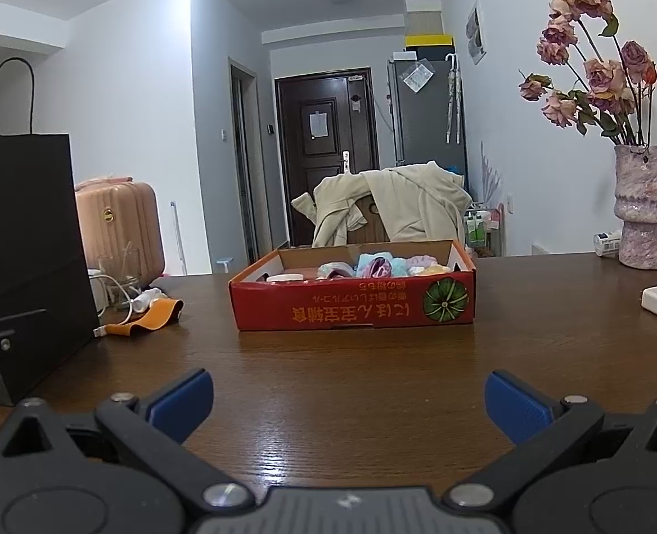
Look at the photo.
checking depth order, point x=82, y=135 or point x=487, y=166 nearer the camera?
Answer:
point x=487, y=166
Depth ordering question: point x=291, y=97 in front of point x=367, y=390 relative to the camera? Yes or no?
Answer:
no
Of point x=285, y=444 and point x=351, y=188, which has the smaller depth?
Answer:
point x=285, y=444
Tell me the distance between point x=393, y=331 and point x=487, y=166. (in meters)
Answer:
2.17 m
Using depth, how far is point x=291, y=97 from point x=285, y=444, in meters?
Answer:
4.98 m
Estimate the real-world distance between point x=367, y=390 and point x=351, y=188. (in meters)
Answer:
1.06 m
